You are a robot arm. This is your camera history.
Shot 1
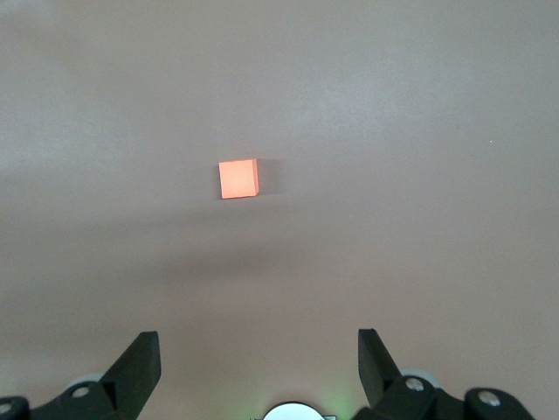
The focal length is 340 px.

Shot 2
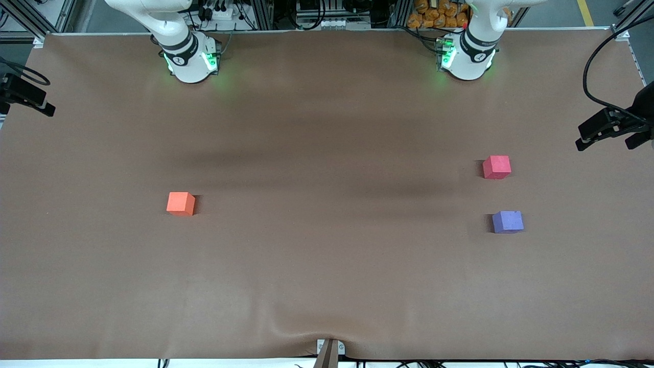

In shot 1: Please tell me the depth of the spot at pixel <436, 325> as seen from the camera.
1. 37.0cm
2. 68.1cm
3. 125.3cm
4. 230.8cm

2

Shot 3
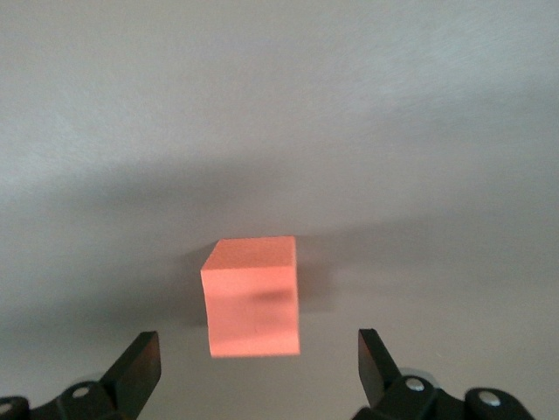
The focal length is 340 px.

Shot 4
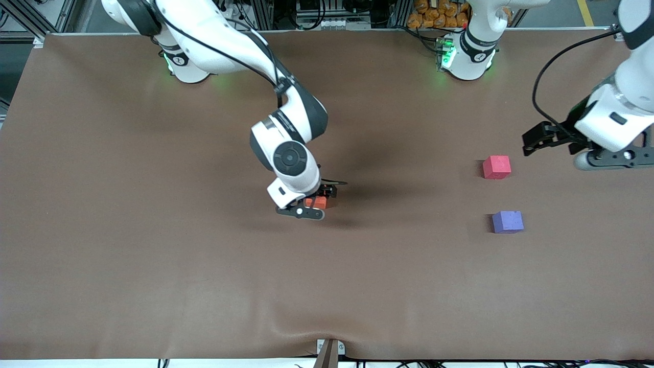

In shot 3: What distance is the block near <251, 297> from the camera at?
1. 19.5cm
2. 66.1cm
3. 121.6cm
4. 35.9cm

1

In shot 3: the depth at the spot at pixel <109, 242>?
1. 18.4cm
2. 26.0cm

2

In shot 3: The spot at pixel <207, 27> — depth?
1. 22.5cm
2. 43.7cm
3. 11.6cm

1

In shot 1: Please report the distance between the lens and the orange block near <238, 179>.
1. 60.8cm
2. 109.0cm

1

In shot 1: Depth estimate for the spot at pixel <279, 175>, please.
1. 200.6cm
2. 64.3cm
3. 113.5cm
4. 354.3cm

2

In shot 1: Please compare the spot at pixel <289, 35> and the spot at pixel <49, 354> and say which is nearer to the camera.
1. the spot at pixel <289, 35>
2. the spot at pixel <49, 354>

1

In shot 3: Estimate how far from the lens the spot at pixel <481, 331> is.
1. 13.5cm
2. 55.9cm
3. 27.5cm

3

